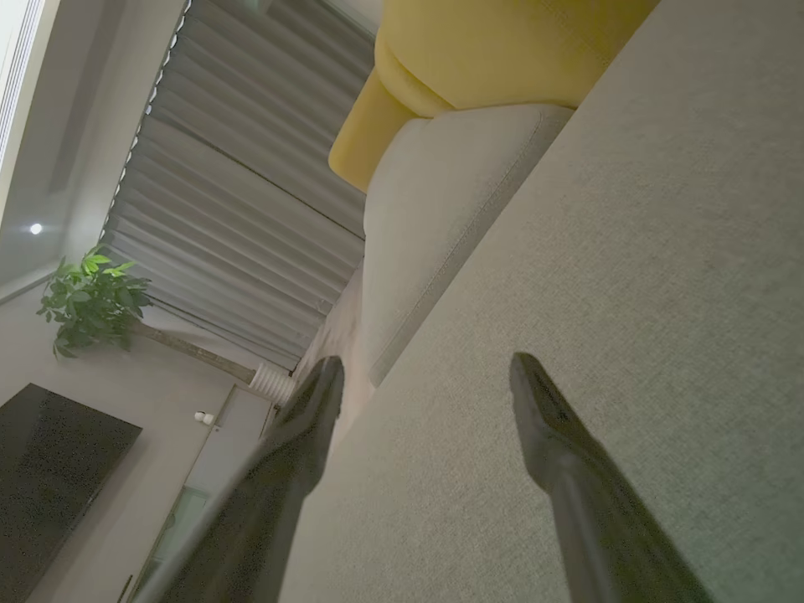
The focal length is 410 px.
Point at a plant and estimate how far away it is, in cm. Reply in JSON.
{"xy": [95, 298], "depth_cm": 309.6}
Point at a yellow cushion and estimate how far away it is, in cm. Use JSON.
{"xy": [377, 118], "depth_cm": 266.6}
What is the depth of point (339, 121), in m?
3.500
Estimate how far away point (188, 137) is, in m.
3.434
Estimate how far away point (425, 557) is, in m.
0.252
